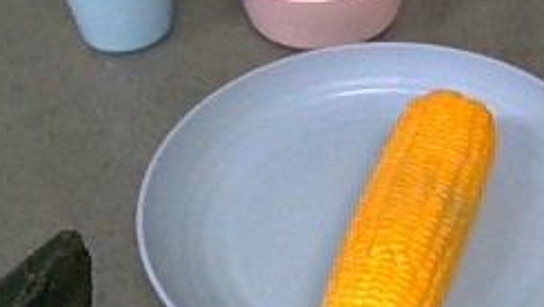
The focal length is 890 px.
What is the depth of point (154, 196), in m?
0.401
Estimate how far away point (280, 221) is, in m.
0.416
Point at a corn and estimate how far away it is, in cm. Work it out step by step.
Pixel: (396, 263)
Edge pixels: (351, 220), (459, 262)
Size in the image = sqrt((459 - 351)^2 + (262 - 220)^2) = 116 px
Actual size ≈ 4.7 cm
Depth = focal length * actual size / size in the image = 890 * 4.7 / 116 = 36.1 cm
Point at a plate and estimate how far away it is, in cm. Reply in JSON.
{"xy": [254, 185], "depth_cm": 43.6}
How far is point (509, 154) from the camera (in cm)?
44.5
